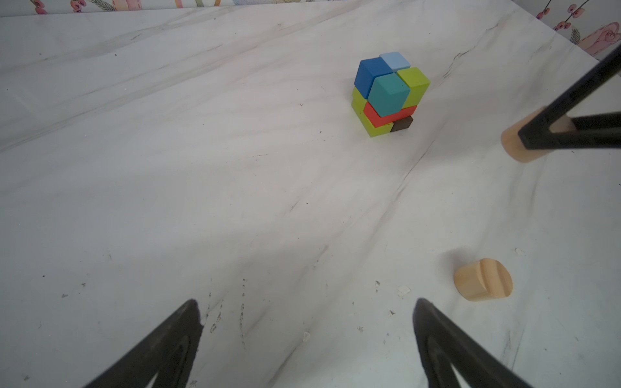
<question>Measured only along the gripper's pointing direction, how far away from the fingertips is the tower near (390, 94)?</question>
<answer>To be level with the tower near (390, 94), the gripper must still advance 19.4 centimeters.</answer>
<question>How much should the hand move in the plane normal to the approach direction to point right at the tan cylinder near (515, 147)?</question>
<answer>To center the tan cylinder near (515, 147) on the tool axis, the gripper moves 16.0 centimeters to the right and 3.9 centimeters up.</answer>
<question>Advance the TCP 4.5 centimeters along its approach direction: would it remain short of the tan cylinder near (515, 147)? Yes or no?</question>
<answer>Yes</answer>
